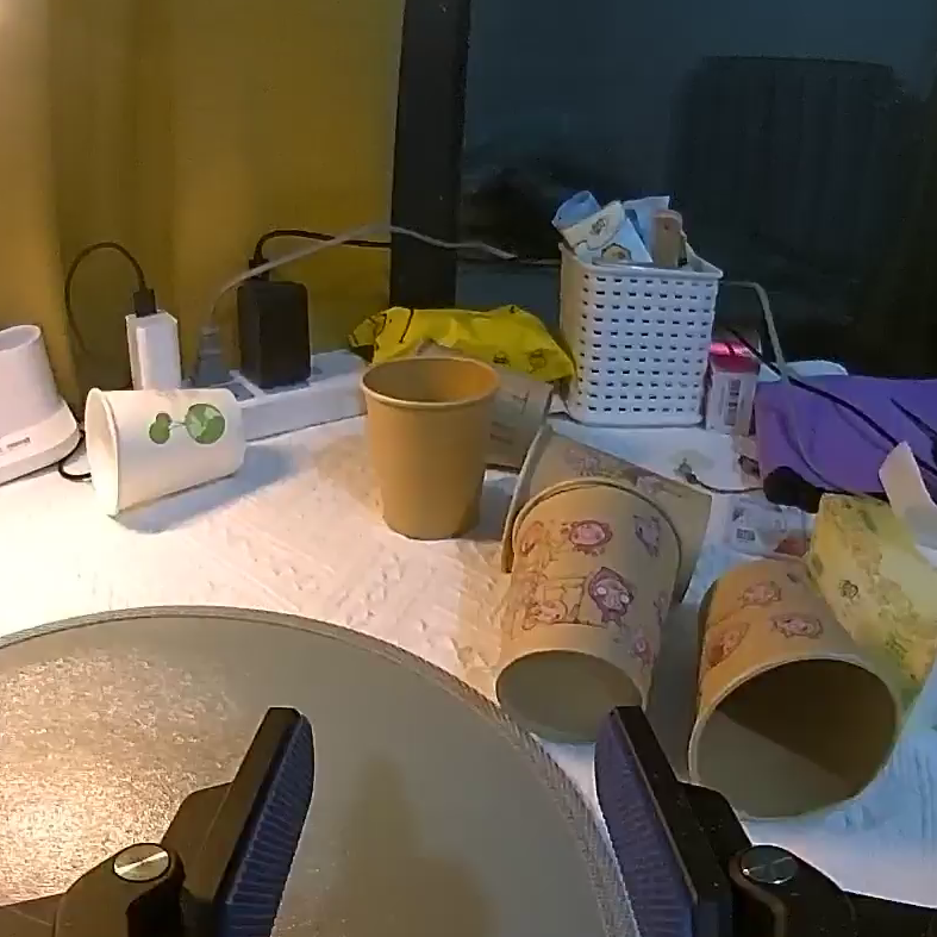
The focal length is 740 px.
Input: Which way should the camera pan to bring the white basket located at (637,337) to the centre of the view, left or right?
Output: right
Input: If the image centre were the origin and the x-axis pointed left, would the white basket located at (637,337)'s x value be positive or negative?
Output: negative
